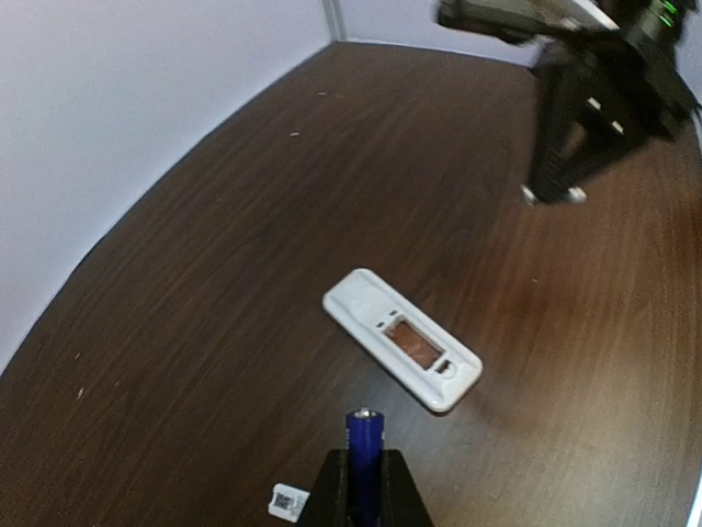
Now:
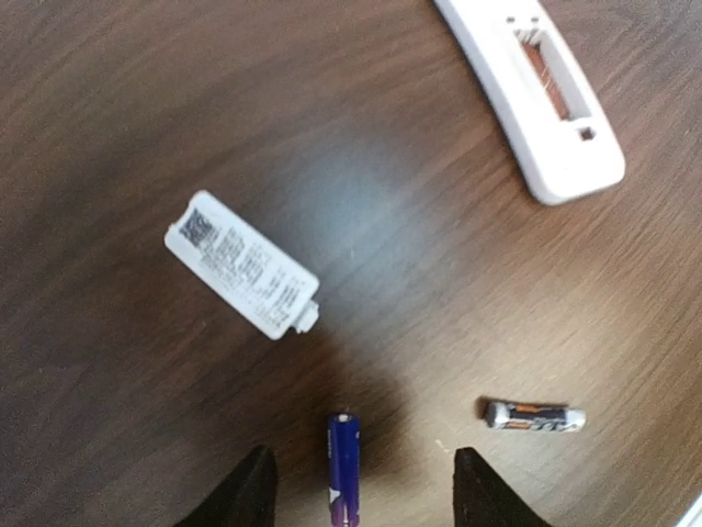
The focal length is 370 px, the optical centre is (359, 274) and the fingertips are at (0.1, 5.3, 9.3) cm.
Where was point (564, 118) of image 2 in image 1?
[432, 362]
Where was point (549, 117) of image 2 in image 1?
[419, 372]
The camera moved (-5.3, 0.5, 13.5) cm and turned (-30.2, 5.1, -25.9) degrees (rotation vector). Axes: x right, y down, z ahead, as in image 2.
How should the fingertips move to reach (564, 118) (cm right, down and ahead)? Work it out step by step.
Same point in image 1: (432, 362)
Lens distortion: too large to triangulate
Depth by eye ≈ 13.0 cm
Right of the camera ≈ 8.6 cm
Down from the camera ≈ -6.6 cm
Offset = (right, down, depth) - fingertips = (8.6, -6.6, 13.0) - (0.1, 5.3, 9.3) = (8.5, -11.9, 3.7) cm
If I closed now, would that point be between the fingertips? no
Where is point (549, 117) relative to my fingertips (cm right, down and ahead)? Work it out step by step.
Same point in image 1: (419, 372)
Lens distortion: too large to triangulate
Depth by eye ≈ 11.7 cm
Right of the camera ≈ 7.1 cm
Down from the camera ≈ -5.8 cm
Offset = (right, down, depth) - fingertips = (7.1, -5.8, 11.7) - (0.1, 5.3, 9.3) = (7.0, -11.1, 2.4) cm
If I closed now, would that point be between the fingertips? no
